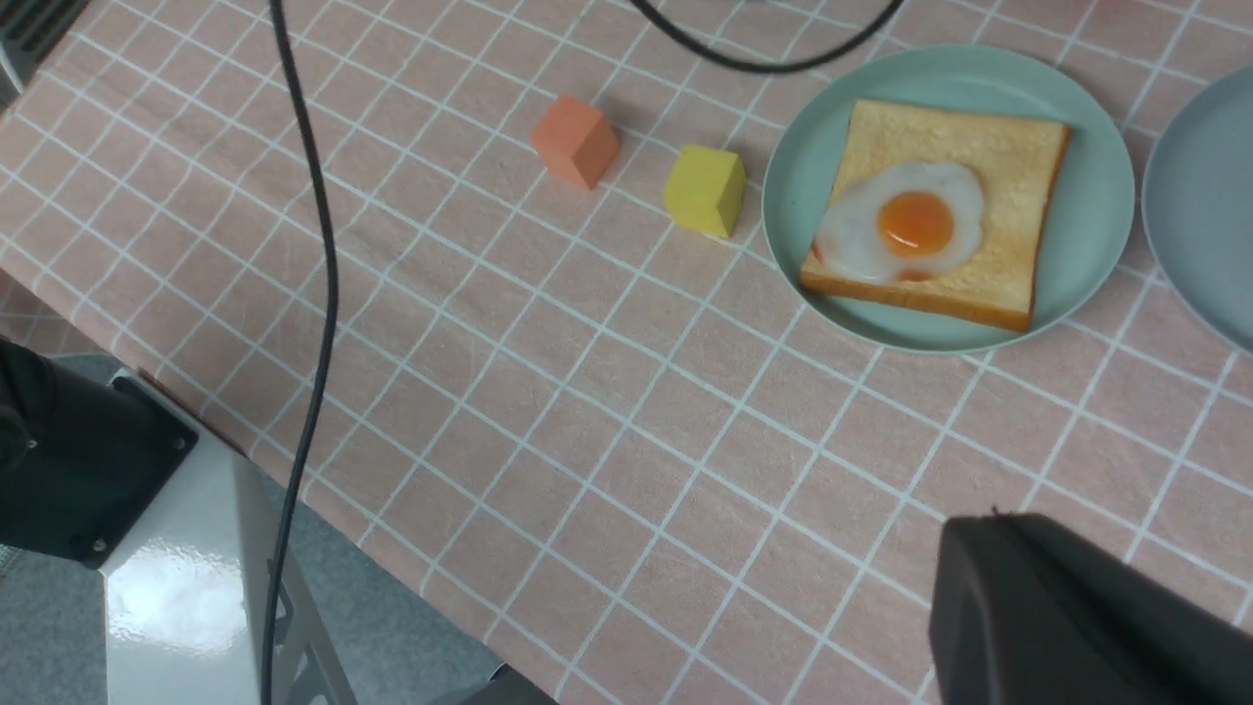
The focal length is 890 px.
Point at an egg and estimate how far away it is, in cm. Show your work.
Location: (898, 231)
Edges: (820, 226), (981, 217)
Size in the image = sqrt((981 - 820)^2 + (226 - 217)^2) = 161 px
Real size ≈ 8.0 cm
Distance = focal length * real size / size in the image = 890 * 8.0 / 161 = 44.2 cm
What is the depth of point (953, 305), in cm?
44.9
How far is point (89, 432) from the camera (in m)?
0.48
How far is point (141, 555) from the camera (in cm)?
51.8
